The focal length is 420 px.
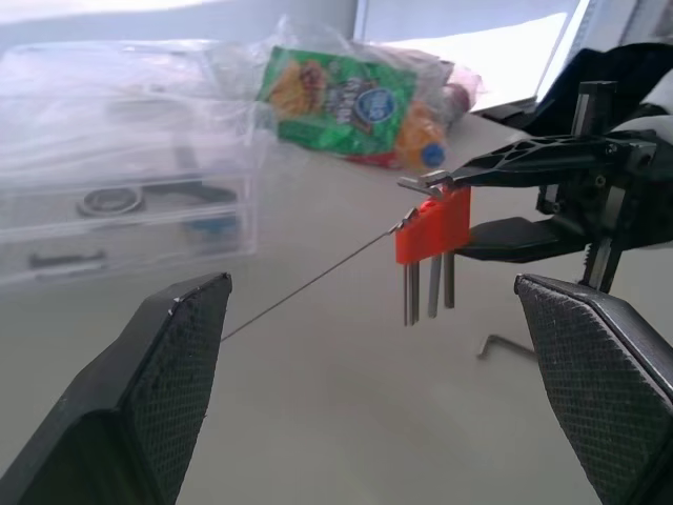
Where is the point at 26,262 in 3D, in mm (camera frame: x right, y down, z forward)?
(-237, 6, 318)

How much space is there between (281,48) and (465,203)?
521mm

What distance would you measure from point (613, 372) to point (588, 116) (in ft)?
0.56

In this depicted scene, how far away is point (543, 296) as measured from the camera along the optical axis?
0.293 feet

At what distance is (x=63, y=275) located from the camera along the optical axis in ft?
1.07

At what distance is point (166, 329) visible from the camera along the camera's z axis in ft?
0.23

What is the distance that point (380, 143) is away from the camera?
0.53 metres

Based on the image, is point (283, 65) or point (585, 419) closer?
point (585, 419)

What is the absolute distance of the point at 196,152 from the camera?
0.33m

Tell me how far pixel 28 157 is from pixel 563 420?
369 mm

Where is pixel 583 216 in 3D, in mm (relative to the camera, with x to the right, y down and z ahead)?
(121, -19, 200)

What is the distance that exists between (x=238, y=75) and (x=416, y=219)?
0.43 m

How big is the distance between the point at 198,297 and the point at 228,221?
295 millimetres

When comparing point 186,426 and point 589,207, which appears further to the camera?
point 589,207

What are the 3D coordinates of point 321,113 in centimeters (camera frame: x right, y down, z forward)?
(-1.7, -18.9, 55.3)

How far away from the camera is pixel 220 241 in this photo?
371mm

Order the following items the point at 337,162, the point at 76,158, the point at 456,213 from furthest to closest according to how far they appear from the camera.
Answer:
the point at 337,162 > the point at 76,158 > the point at 456,213

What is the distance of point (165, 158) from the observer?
0.33m

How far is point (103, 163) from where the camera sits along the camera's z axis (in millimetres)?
318

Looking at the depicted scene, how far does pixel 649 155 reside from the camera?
0.17m

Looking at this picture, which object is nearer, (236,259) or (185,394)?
(185,394)

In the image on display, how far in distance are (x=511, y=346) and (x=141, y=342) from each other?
305mm

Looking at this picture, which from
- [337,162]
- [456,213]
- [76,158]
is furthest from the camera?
[337,162]
